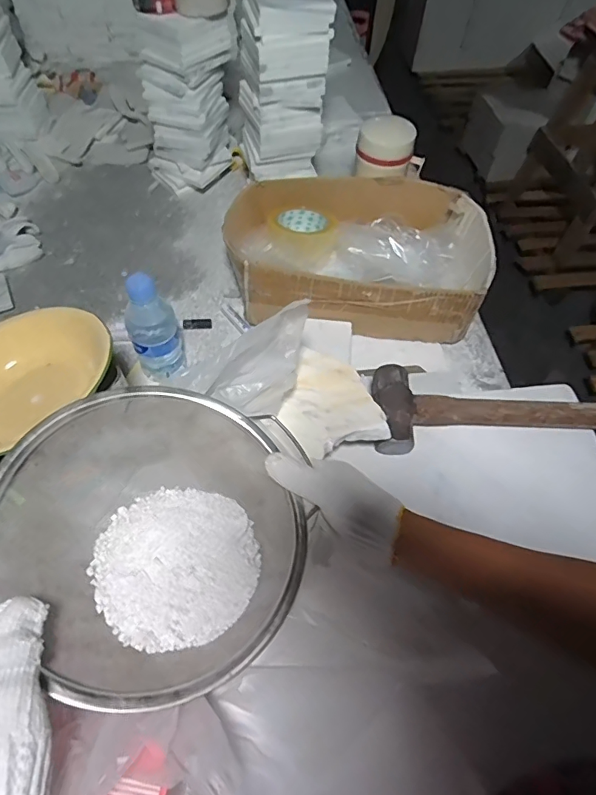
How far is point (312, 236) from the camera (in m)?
0.670
